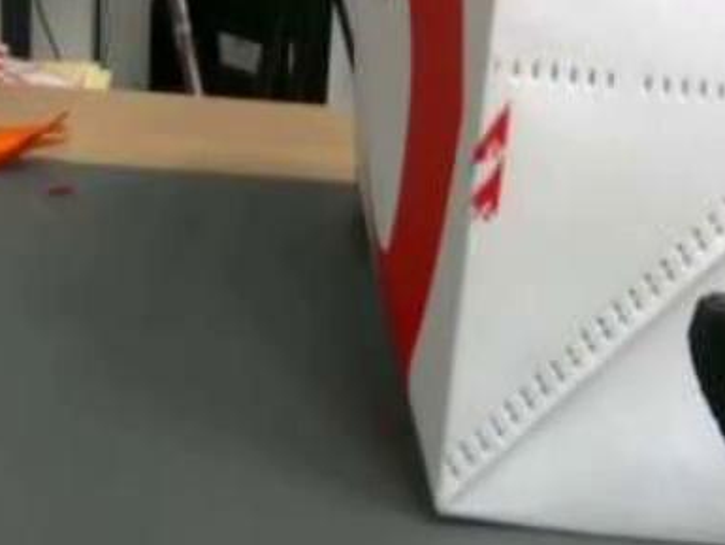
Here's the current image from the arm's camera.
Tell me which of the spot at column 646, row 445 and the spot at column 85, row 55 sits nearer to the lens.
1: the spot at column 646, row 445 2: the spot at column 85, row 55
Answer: 1
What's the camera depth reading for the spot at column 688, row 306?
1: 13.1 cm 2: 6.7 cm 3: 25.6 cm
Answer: 3
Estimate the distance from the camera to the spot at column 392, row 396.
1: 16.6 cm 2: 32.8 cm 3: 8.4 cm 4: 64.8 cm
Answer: 2
